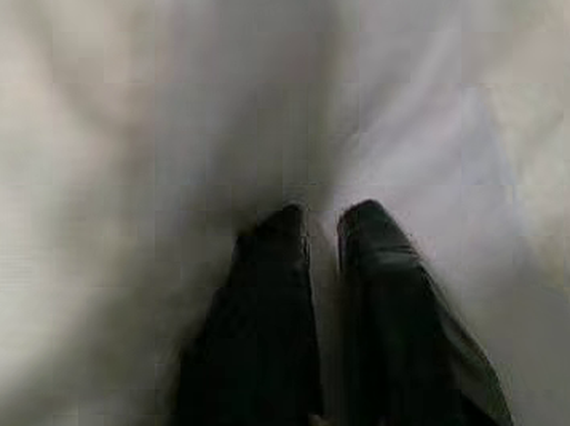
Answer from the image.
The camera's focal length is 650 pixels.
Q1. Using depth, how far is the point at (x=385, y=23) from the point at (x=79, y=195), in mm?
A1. Roughly 64 mm in a straight line.

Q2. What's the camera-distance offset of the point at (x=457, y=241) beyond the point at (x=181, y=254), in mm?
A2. My estimate is 27 mm.

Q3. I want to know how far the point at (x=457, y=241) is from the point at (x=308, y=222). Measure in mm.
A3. Around 25 mm, point to point.

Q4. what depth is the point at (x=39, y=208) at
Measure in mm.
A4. Close to 76 mm.

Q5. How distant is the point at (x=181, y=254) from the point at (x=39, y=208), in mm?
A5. Approximately 18 mm.

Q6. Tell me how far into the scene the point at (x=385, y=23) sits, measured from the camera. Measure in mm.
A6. Depth: 114 mm.

